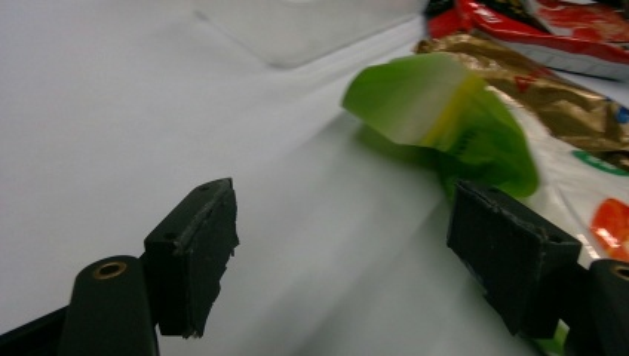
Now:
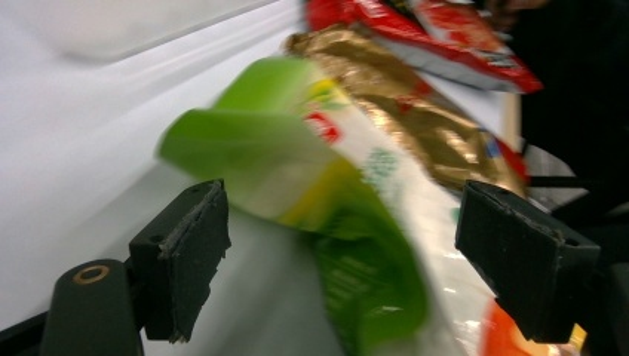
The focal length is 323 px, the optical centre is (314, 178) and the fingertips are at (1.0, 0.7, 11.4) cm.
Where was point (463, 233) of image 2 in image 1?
[554, 131]
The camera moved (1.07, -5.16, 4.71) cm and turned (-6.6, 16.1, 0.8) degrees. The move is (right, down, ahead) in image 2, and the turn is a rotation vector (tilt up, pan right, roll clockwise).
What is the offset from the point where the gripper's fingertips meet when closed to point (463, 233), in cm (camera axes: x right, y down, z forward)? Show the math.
Match in image 1: (554, 131)
Lens distortion: small
With the camera's turn undone = (554, 131) rotated by (6.6, -16.1, -0.8) degrees = (437, 99)
Parallax in y = 99 - 233 = -134 px
Pixels from centre = 99 - 178 = -79 px
Depth = (focal length * move down - pixels from centre * move ahead) / parallax = (323 * (-5.16) - (-79) * 4.71) / (-134) = (-1666.68 - (-372.09)) / (-134) = -1294.59 / (-134) = 9.7 cm
Right of the camera = (x - centre x) * depth / focal length = (463 - 314) * 9.7 / 323 = 4.5 cm
Down from the camera = (y - centre y) * depth / focal length = (233 - 178) * 9.7 / 323 = 1.7 cm
From the fingertips = (right, down, depth) - fingertips = (4.5, 1.7, 9.7) - (1.0, 0.7, 11.4) = (3.5, 1.0, -1.7) cm
Between the fingers? maybe
